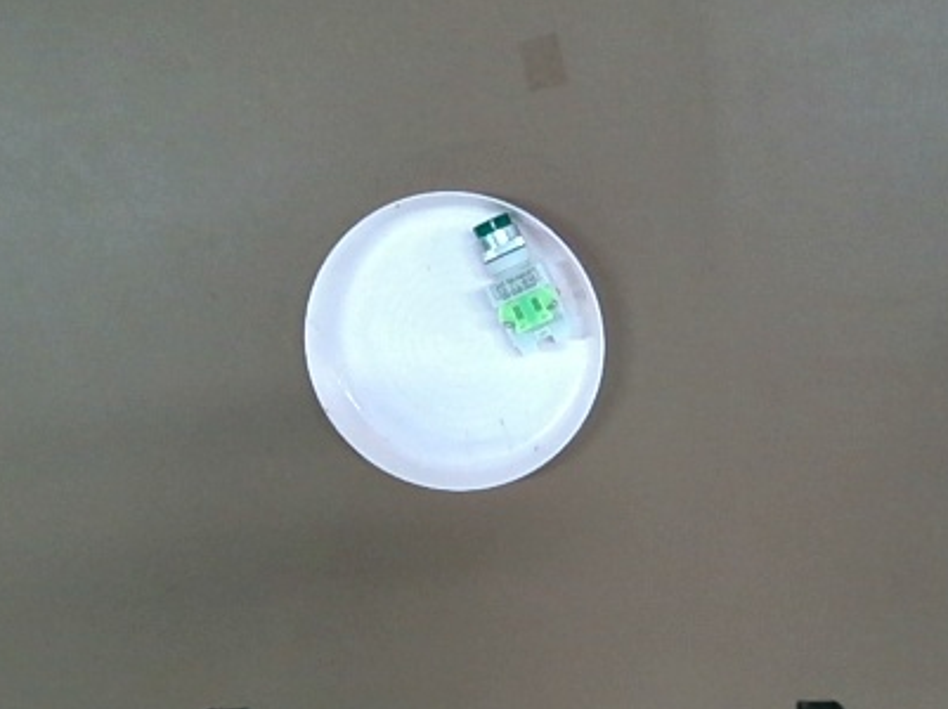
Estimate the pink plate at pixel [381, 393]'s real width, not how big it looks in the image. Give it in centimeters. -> 18.8
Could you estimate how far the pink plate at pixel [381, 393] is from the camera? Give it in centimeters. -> 58.3
